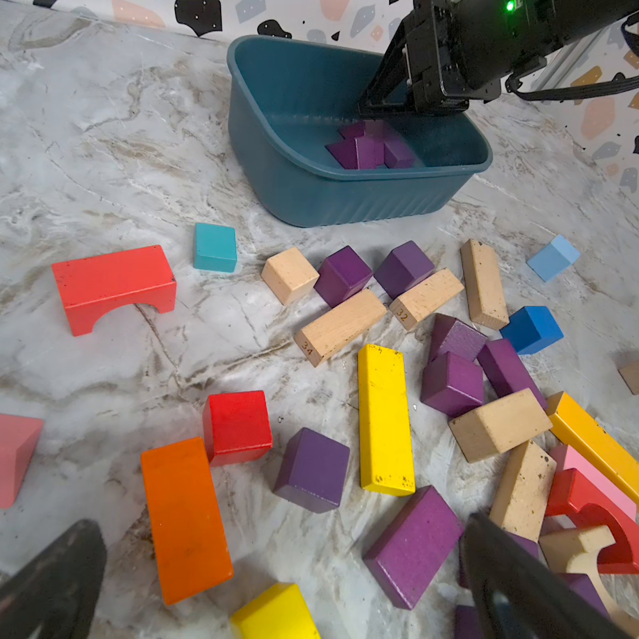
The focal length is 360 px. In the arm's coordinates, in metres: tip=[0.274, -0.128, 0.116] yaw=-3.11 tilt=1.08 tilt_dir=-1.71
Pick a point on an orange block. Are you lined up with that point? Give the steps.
Orange block: at (191, 551)
Going straight down, the gripper lands at: (233, 549)
Offset right in the picture ≈ -0.017 m
Offset up in the picture ≈ 0.000 m
Picture right, in the arm's axes = (cos(yaw), sin(yaw)) = (cos(-3.11), sin(-3.11)) = (-1.000, -0.032)
Picture up, in the arm's axes = (-sin(yaw), cos(yaw)) = (0.032, -1.000)
Move = offset right × picture right + offset up × picture up = -0.017 × (-1.000, -0.032) + 0.000 × (0.032, -1.000) = (0.017, 0.001) m
New position = tip + move = (0.274, -0.128) + (0.017, 0.001) = (0.291, -0.127) m
Length of the move = √(0.017² + 0.001²) = 0.017 m
Lined up (within 0.02 m)? 0.017 < 0.02, so yes
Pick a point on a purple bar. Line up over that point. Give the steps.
Purple bar: at (404, 560)
Going straight down, the gripper lands at: (233, 549)
Offset right in the picture ≈ 0.095 m
Offset up in the picture ≈ -0.003 m
Picture right, in the arm's axes = (cos(yaw), sin(yaw)) = (cos(-3.11), sin(-3.11)) = (-1.000, -0.032)
Picture up, in the arm's axes = (-sin(yaw), cos(yaw)) = (0.032, -1.000)
Move = offset right × picture right + offset up × picture up = 0.095 × (-1.000, -0.032) + (-0.003) × (0.032, -1.000) = (-0.095, 0.000) m
New position = tip + move = (0.274, -0.128) + (-0.095, 0.000) = (0.179, -0.128) m
Length of the move = √((-0.095)² + 0.000²) = 0.095 m
Already lined up (within 0.02 m)? 0.095 ≥ 0.02, so no
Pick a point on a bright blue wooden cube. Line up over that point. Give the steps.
Bright blue wooden cube: at (532, 331)
Going straight down, the gripper lands at: (233, 549)
Offset right in the picture ≈ 0.236 m
Offset up in the picture ≈ 0.148 m
Picture right, in the arm's axes = (cos(yaw), sin(yaw)) = (cos(-3.11), sin(-3.11)) = (-1.000, -0.032)
Picture up, in the arm's axes = (-sin(yaw), cos(yaw)) = (0.032, -1.000)
Move = offset right × picture right + offset up × picture up = 0.236 × (-1.000, -0.032) + 0.148 × (0.032, -1.000) = (-0.231, -0.156) m
New position = tip + move = (0.274, -0.128) + (-0.231, -0.156) = (0.043, -0.284) m
Length of the move = √((-0.231)² + (-0.156)²) = 0.279 m
Already lined up (within 0.02 m)? 0.279 ≥ 0.02, so no
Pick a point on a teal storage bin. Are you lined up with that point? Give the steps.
Teal storage bin: at (298, 83)
Going straight down, the gripper lands at: (233, 549)
Offset right in the picture ≈ 0.030 m
Offset up in the picture ≈ 0.358 m
Picture right, in the arm's axes = (cos(yaw), sin(yaw)) = (cos(-3.11), sin(-3.11)) = (-1.000, -0.032)
Picture up, in the arm's axes = (-sin(yaw), cos(yaw)) = (0.032, -1.000)
Move = offset right × picture right + offset up × picture up = 0.030 × (-1.000, -0.032) + 0.358 × (0.032, -1.000) = (-0.019, -0.359) m
New position = tip + move = (0.274, -0.128) + (-0.019, -0.359) = (0.255, -0.487) m
Length of the move = √((-0.019)² + (-0.359)²) = 0.360 m
Lined up (within 0.02 m)? 0.360 ≥ 0.02, so no
